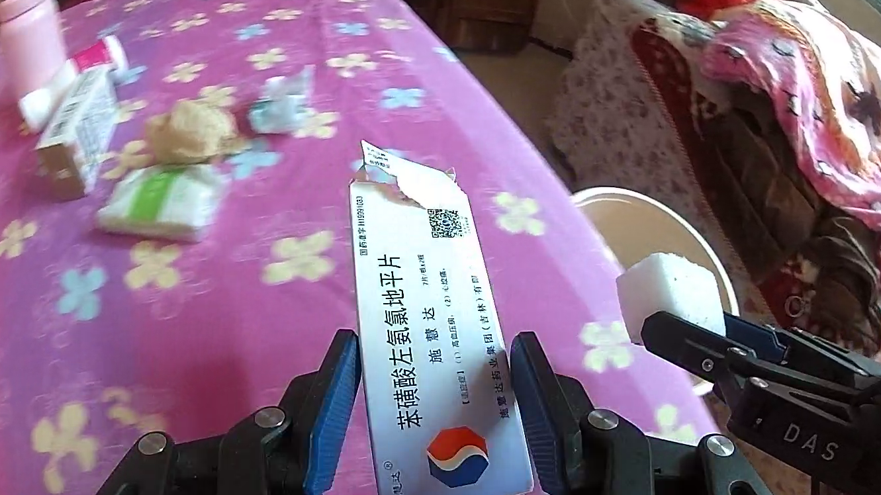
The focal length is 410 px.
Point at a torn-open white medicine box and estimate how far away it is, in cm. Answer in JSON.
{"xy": [424, 315], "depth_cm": 12.0}
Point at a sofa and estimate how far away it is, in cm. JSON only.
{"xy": [617, 94], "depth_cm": 78.3}
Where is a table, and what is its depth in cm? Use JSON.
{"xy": [109, 376], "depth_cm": 14.8}
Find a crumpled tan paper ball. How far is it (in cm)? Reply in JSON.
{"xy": [193, 130], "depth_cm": 20.6}
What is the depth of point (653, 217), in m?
0.47
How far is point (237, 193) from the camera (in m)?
0.23
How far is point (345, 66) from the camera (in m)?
0.35
